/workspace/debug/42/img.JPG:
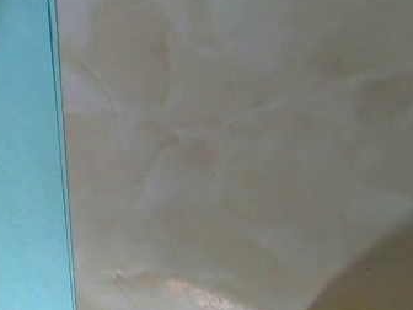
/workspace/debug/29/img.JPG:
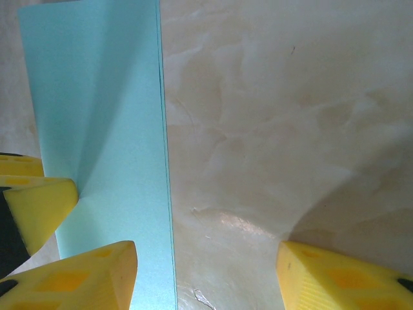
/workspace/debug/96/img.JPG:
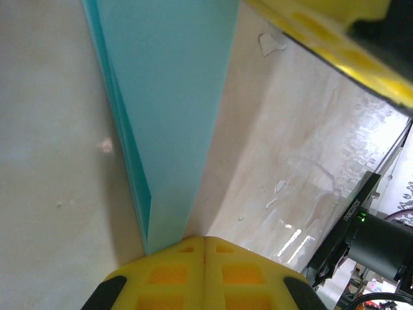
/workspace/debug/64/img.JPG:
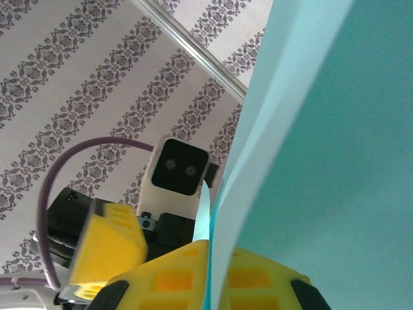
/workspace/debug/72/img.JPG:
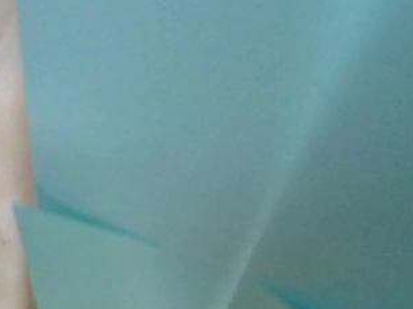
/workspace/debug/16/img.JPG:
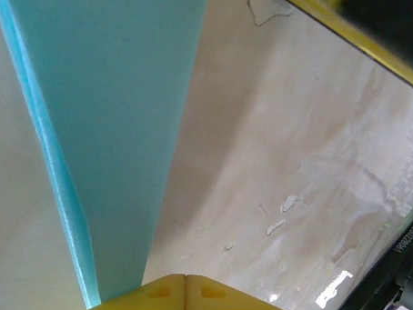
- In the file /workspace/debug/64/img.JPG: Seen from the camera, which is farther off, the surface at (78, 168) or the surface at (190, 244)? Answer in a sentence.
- The farther one is the surface at (78, 168).
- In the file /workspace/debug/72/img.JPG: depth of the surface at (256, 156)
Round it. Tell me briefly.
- Roughly 7 centimetres from the viewpoint.
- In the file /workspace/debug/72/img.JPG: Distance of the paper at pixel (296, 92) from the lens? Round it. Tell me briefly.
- About 7 centimetres from the camera.
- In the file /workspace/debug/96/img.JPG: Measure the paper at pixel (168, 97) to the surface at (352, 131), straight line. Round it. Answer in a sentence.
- My estimate is 18 centimetres.
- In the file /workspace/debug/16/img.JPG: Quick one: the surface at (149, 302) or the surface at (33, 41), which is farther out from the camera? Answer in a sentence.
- I'd go with the surface at (149, 302).
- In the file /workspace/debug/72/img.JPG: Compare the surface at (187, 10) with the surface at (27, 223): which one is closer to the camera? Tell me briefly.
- Closer: the surface at (187, 10)
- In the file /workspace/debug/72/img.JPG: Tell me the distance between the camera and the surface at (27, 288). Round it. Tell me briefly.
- Somewhere near 12 centimetres.
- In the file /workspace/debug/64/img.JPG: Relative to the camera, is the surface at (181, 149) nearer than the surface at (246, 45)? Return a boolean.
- true
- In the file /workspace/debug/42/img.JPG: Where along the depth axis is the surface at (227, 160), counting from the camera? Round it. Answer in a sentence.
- The camera is 9 centimetres from the surface at (227, 160).
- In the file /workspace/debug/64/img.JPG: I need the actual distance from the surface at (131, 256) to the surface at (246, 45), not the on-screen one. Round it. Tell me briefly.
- About 69 centimetres apart.
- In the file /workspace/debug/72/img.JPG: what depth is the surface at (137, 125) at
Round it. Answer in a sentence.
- I'd say 9 centimetres.
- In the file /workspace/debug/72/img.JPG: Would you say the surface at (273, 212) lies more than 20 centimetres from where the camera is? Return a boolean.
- false
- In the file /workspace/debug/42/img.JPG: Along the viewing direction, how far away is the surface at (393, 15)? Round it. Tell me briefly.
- Roughly 8 centimetres from the viewpoint.
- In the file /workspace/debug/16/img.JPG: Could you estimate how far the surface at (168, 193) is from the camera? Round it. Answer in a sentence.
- It's 8 centimetres away.
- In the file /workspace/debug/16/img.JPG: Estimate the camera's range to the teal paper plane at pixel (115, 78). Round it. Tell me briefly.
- 6 centimetres, roughly.
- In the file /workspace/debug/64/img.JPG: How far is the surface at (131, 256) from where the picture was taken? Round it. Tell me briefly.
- Roughly 12 centimetres.
